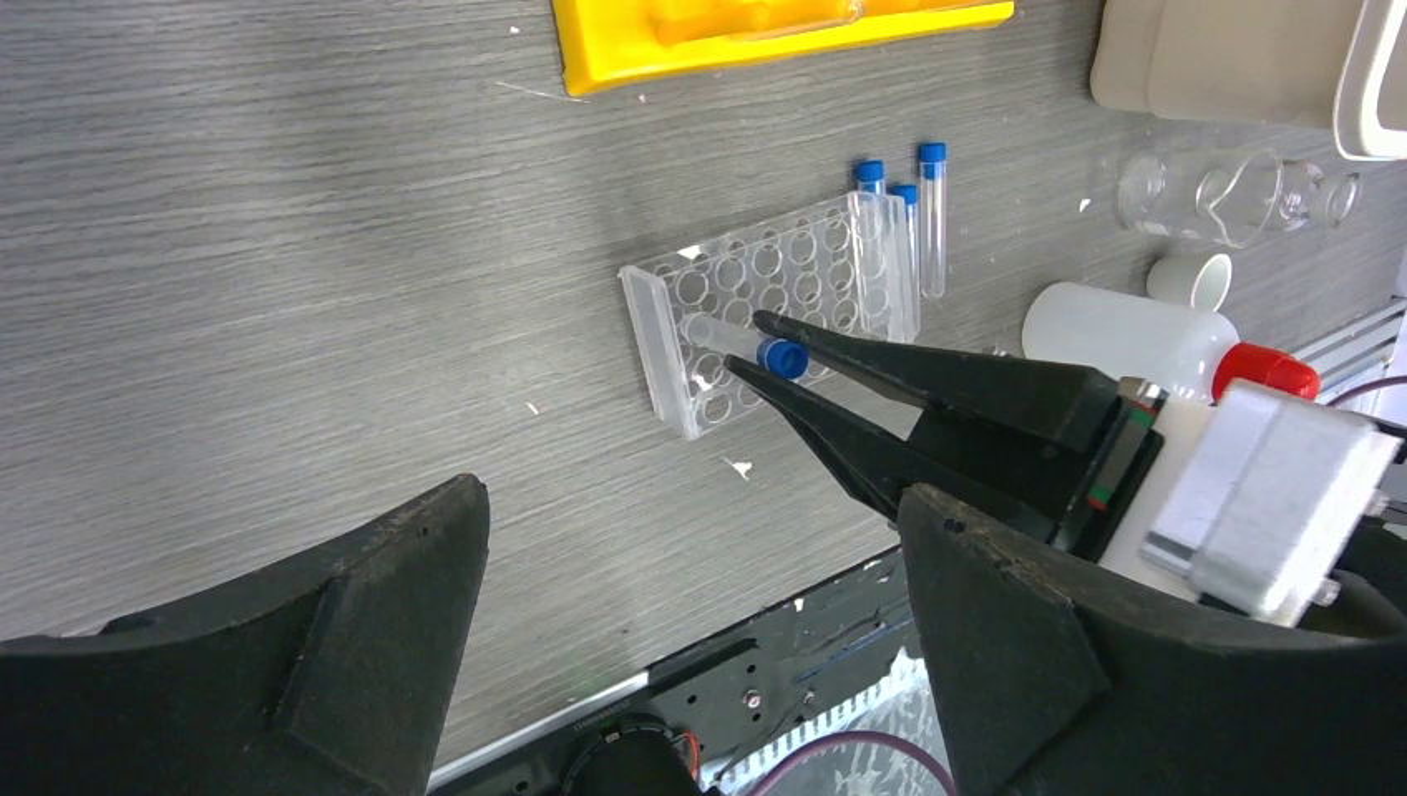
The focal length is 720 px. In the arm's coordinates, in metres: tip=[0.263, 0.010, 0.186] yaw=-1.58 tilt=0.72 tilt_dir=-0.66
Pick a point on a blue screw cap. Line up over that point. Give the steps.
Blue screw cap: pixel (783, 357)
Going straight down, the gripper lands at: (498, 326)
Error right in the picture ≈ 0.078 m
Error up in the picture ≈ 0.000 m
Picture right, in the arm's axes = (cos(yaw), sin(yaw)) = (cos(-1.58), sin(-1.58)) = (-0.009, -1.000)
Picture up, in the arm's axes = (-sin(yaw), cos(yaw)) = (1.000, -0.009)
Move = error right × picture right + error up × picture up = 0.078 × (-0.009, -1.000) + 0.000 × (1.000, -0.009) = (-0.001, -0.078) m
Target = tip + move = (0.263, 0.010) + (-0.001, -0.078) = (0.262, -0.068) m
Length of the move = √((-0.001)² + (-0.078)²) = 0.078 m
Lined up already (within 0.02 m)? 0.078 ≥ 0.02, so no
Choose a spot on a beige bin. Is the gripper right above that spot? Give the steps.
Beige bin: pixel (1291, 62)
Going straight down, the gripper lands at: (498, 326)
Error right in the picture ≈ 0.334 m
Error up in the picture ≈ 0.108 m
Picture right, in the arm's axes = (cos(yaw), sin(yaw)) = (cos(-1.58), sin(-1.58)) = (-0.009, -1.000)
Picture up, in the arm's axes = (-sin(yaw), cos(yaw)) = (1.000, -0.009)
Move = error right × picture right + error up × picture up = 0.334 × (-0.009, -1.000) + 0.108 × (1.000, -0.009) = (0.105, -0.335) m
Target = tip + move = (0.263, 0.010) + (0.105, -0.335) = (0.368, -0.325) m
Length of the move = √(0.105² + (-0.335)²) = 0.351 m
Lined up (within 0.02 m)? 0.351 ≥ 0.02, so no
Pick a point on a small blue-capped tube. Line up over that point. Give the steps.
Small blue-capped tube: pixel (929, 150)
Going straight down, the gripper lands at: (498, 326)
Error right in the picture ≈ 0.221 m
Error up in the picture ≈ 0.071 m
Picture right, in the arm's axes = (cos(yaw), sin(yaw)) = (cos(-1.58), sin(-1.58)) = (-0.009, -1.000)
Picture up, in the arm's axes = (-sin(yaw), cos(yaw)) = (1.000, -0.009)
Move = error right × picture right + error up × picture up = 0.221 × (-0.009, -1.000) + 0.071 × (1.000, -0.009) = (0.069, -0.222) m
Target = tip + move = (0.263, 0.010) + (0.069, -0.222) = (0.332, -0.212) m
Length of the move = √(0.069² + (-0.222)²) = 0.232 m
Lined up already (within 0.02 m)? 0.232 ≥ 0.02, so no
